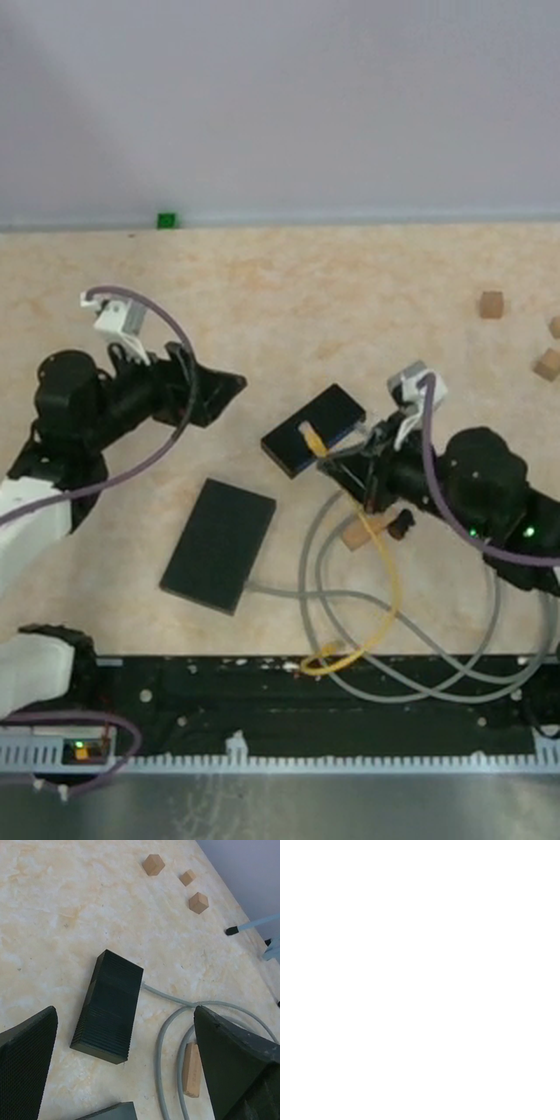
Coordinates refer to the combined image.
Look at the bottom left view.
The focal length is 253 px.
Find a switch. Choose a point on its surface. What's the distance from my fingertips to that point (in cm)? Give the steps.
Where the fingertips would meet: pixel (126, 1013), depth ≈ 14.9 cm
Switch: pixel (108, 1006), depth ≈ 31.9 cm
Forward = object depth − fingertip depth = 31.9 − 14.9 = 17.0 cm
Right of the fingertips ≈ -2.2 cm
Down from the fingertips ≈ 1.4 cm
Distance = √(forward² + right² + down²) = √(17.0² + (-2.2)² + 1.4²) = 17.2 cm
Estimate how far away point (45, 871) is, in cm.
39.0
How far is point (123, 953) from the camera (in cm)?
40.6
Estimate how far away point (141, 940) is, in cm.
44.0
